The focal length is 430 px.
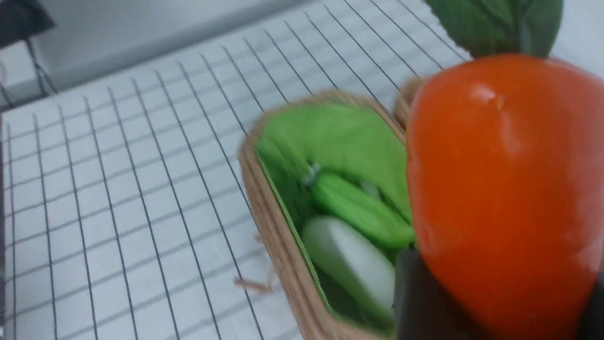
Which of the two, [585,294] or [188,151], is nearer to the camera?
[585,294]

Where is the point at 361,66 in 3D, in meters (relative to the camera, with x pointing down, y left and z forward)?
(-0.181, -0.082, 0.698)

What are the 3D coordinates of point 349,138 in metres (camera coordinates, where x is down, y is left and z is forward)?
(-0.043, -0.042, 0.470)

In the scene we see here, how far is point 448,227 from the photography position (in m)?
0.09

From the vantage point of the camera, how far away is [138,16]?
0.86 metres

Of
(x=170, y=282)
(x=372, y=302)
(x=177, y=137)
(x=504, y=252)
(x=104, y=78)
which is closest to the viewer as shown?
(x=504, y=252)

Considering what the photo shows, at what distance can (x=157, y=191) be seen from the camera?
0.57 m

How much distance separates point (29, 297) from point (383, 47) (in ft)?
2.02

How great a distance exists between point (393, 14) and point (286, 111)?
43.8cm

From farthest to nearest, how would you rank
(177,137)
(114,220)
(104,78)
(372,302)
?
(104,78)
(177,137)
(114,220)
(372,302)

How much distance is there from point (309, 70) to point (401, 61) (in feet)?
0.49

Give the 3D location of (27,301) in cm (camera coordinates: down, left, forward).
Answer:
(14.1, 32.5, 49.0)

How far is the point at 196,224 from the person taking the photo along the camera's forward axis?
0.54m

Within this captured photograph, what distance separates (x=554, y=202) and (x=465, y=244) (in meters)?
0.02

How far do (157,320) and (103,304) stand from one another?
0.07 meters

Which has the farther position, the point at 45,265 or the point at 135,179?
the point at 135,179

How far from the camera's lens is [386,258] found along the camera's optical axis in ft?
1.46

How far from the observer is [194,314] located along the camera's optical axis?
0.47 meters

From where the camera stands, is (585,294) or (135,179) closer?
(585,294)

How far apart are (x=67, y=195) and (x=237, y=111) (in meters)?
0.26

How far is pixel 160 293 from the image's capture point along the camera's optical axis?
485 mm

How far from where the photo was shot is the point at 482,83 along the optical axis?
3.18 inches

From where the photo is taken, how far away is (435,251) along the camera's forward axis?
3.66 inches
